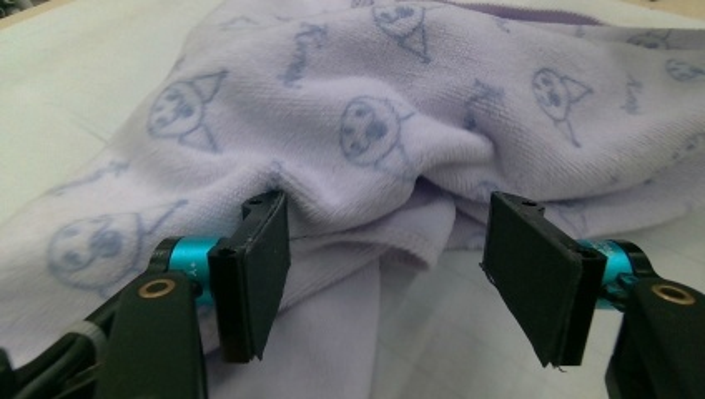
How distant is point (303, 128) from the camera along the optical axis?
0.317 feet

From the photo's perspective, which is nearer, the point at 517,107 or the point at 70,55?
the point at 517,107

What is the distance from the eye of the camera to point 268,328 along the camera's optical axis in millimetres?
79

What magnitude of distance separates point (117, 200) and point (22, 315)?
0.111ft

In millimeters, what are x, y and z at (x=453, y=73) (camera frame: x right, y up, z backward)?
(29, 37, -105)

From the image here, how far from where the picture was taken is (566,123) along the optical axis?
0.112 meters

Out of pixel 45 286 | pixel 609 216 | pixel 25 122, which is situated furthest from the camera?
pixel 25 122

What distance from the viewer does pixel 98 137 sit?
0.190m

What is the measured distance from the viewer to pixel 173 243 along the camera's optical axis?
0.076 meters

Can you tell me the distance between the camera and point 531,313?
0.079 metres

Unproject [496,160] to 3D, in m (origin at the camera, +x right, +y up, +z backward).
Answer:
(0.044, 0.012, -0.111)

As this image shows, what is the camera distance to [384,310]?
13.1 cm

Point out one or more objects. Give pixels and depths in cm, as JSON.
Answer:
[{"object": "cloth", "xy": [399, 108], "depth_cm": 9.9}]

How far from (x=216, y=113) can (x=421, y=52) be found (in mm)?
62

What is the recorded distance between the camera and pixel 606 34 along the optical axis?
0.440 feet

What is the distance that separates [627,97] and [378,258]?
104 millimetres

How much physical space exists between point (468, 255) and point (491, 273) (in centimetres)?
4.6
